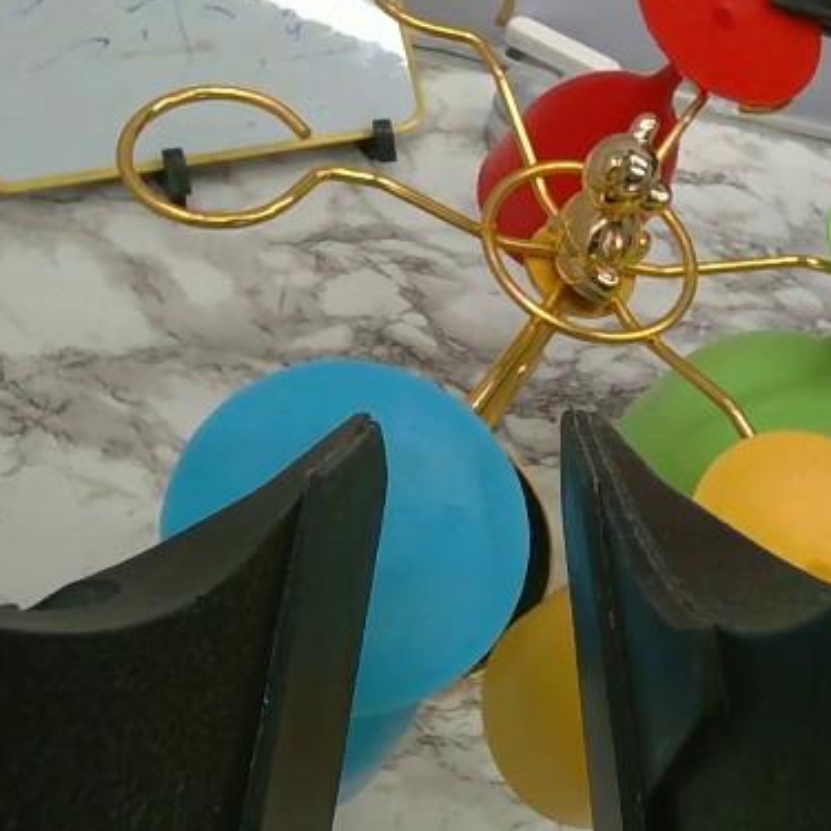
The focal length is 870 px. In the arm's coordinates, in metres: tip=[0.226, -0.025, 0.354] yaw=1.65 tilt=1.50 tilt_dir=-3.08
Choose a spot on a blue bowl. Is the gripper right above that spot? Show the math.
Blue bowl: at (453, 552)
Where the gripper would land: (428, 516)
Gap right in the picture ≈ 0.005 m
Gap up in the picture ≈ -0.007 m
Picture right, in the arm's axes = (cos(yaw), sin(yaw)) = (cos(1.65), sin(1.65)) = (-0.079, 0.997)
Picture up, in the arm's axes = (-sin(yaw), cos(yaw)) = (-0.997, -0.079)
Move = gap right * picture right + gap up * picture up = 0.005 * (-0.079, 0.997) + (-0.007) * (-0.997, -0.079) = (0.007, 0.006) m
New position = tip + move = (0.226, -0.025) + (0.007, 0.006) = (0.233, -0.019) m
Length of the move = sqrt(0.007^2 + 0.006^2) = 0.009 m
Lined up (within 0.02 m)? 0.009 < 0.02, so yes
